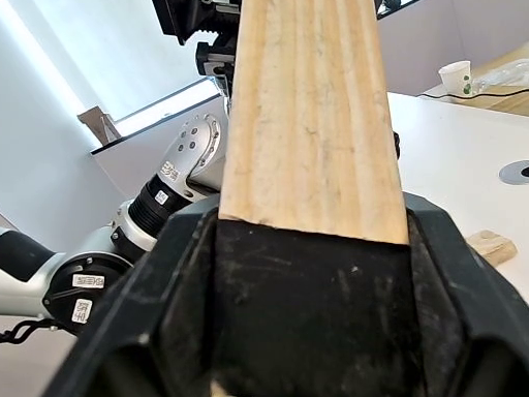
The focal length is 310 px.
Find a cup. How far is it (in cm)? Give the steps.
Position in the image: (457, 73)
Endpoints: (454, 63), (456, 94)
Apparent span = √((456 - 454)² + (94 - 63)²) = 31 px
Physical span ≈ 7.6 cm
Distance = focal length · physical span / apparent span = 310 · 7.6 / 31 = 76.0 cm
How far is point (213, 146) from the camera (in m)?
0.249
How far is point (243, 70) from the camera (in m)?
0.088
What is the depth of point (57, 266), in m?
0.294
